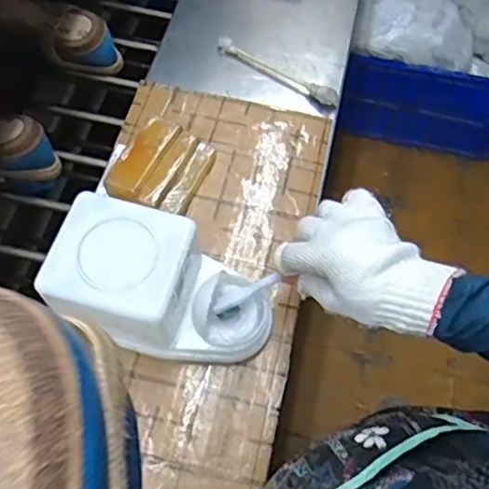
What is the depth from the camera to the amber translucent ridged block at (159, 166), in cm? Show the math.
Opposite edges: (179, 126), (135, 203)
Physical size parallel to the image plane ≈ 9.4 cm
Apparent size = sqrt((179 - 135)^2 + (203 - 126)^2) = 89 px
Focal length ≈ 580 px
Depth = focal length * physical size / apparent size = 580 * 9.4 / 89 = 61.3 cm
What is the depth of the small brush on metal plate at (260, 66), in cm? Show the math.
Opposite edges: (217, 43), (337, 103)
Physical size parallel to the image plane ≈ 16.4 cm
Apparent size = sqrt((337 - 217)^2 + (103 - 43)^2) = 134 px
Depth = focal length * physical size / apparent size = 580 * 16.4 / 134 = 71.0 cm
